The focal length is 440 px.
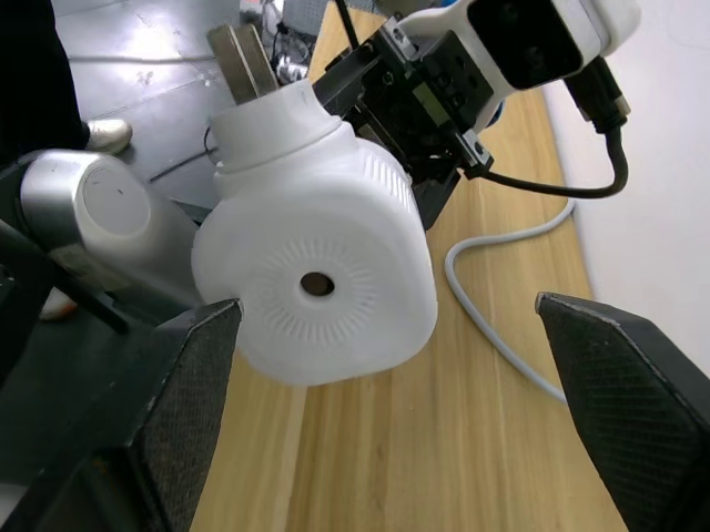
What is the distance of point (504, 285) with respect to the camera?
1.361 feet

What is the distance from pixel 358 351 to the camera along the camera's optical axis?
0.402 feet

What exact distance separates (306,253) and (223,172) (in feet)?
0.092

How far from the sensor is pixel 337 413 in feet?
1.039

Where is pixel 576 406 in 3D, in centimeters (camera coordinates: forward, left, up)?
(8.8, -4.6, -2.9)

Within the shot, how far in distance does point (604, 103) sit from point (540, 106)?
460mm

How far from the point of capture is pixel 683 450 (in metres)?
0.060

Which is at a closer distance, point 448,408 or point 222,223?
point 222,223

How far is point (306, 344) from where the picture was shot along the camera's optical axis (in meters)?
0.122

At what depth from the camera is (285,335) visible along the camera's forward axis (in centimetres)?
12.0

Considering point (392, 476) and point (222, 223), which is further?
point (392, 476)

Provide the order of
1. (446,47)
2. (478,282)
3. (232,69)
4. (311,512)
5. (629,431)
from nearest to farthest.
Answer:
(629,431)
(232,69)
(446,47)
(311,512)
(478,282)

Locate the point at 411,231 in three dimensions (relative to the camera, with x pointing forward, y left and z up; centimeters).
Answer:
(10.3, -1.4, 0.8)

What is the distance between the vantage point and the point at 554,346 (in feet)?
0.328

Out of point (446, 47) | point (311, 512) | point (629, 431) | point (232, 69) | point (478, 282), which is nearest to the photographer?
point (629, 431)

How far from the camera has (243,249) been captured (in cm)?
10.5

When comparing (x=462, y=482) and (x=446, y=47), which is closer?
(x=446, y=47)

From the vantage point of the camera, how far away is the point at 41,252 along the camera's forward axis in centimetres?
28.8

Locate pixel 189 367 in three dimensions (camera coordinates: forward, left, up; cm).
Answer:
(7.3, 2.8, -1.7)

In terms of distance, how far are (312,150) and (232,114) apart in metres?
0.019

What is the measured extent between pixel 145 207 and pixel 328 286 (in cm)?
31.5

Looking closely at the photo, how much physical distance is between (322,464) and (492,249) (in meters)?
0.260

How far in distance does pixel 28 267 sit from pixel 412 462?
0.287 meters
